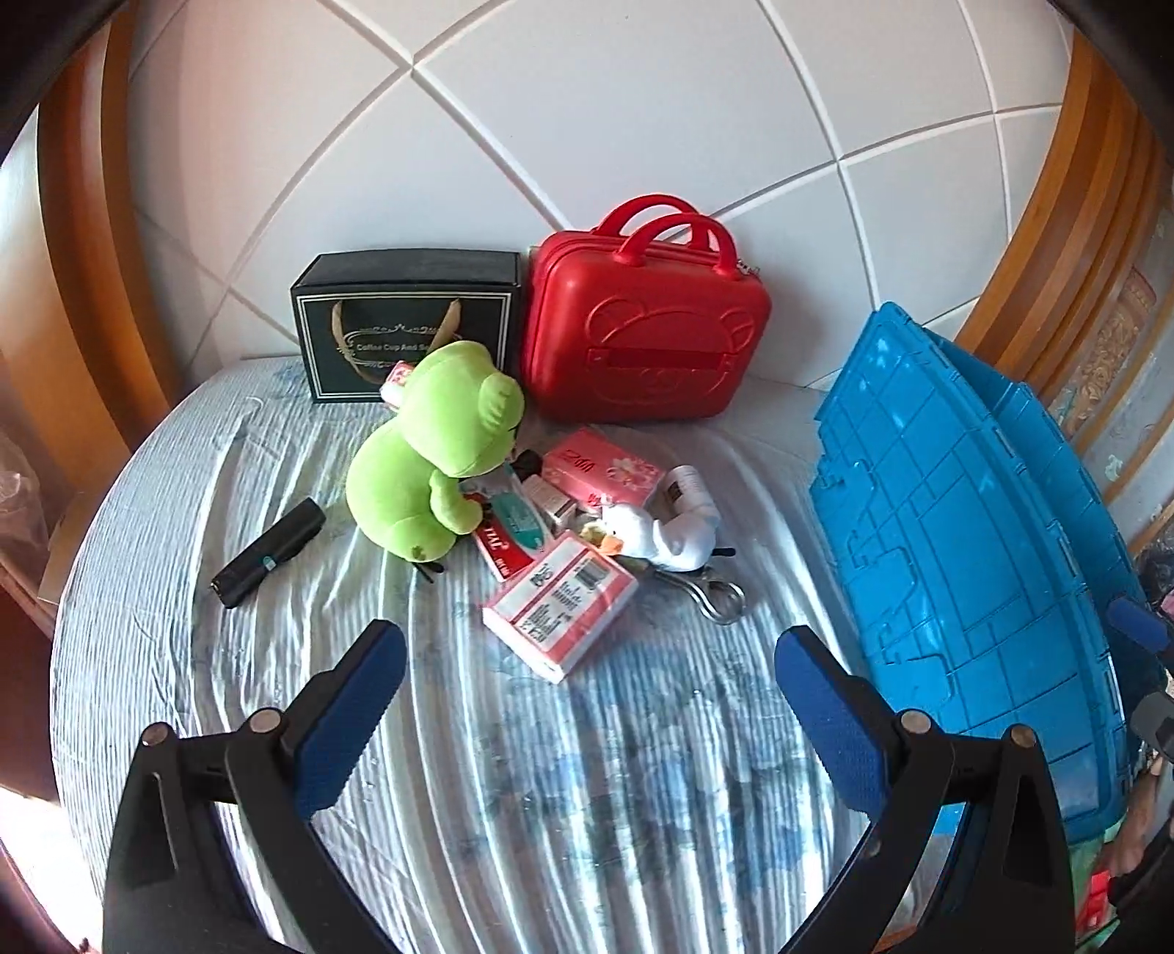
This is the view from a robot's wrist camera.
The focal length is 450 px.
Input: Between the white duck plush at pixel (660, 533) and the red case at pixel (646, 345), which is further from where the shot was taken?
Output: The red case.
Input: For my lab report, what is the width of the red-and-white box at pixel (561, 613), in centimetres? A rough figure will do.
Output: 12 cm.
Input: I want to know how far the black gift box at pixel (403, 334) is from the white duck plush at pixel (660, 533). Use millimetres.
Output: 377 mm.
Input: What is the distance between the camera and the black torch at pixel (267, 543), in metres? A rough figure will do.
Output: 0.38 m.
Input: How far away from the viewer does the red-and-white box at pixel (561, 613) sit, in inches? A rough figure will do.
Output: 15 in.
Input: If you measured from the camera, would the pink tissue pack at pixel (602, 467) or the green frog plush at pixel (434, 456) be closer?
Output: The green frog plush.
